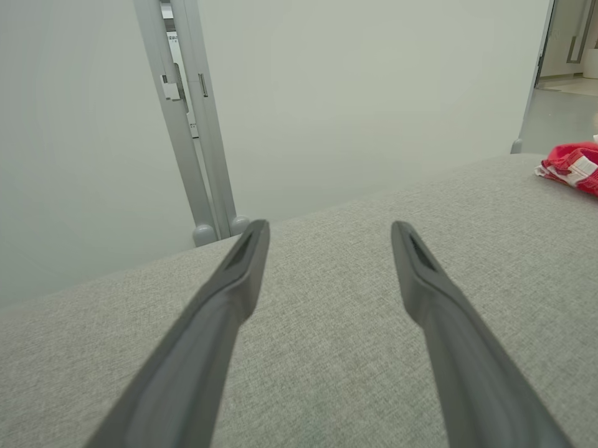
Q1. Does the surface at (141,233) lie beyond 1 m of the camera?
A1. No.

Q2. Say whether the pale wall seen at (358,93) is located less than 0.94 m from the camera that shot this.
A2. Yes.

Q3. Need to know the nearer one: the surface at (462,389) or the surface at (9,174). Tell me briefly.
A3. The surface at (462,389) is closest.

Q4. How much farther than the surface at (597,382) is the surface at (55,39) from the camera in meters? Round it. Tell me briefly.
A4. by 0.26 m

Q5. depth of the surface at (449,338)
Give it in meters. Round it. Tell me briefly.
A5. It's about 0.07 m away.

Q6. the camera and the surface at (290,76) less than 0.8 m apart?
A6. Yes.

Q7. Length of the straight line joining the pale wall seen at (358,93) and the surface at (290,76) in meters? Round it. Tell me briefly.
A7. The distance is about 0.15 m.

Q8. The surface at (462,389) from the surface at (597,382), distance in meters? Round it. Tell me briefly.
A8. About 0.15 m apart.

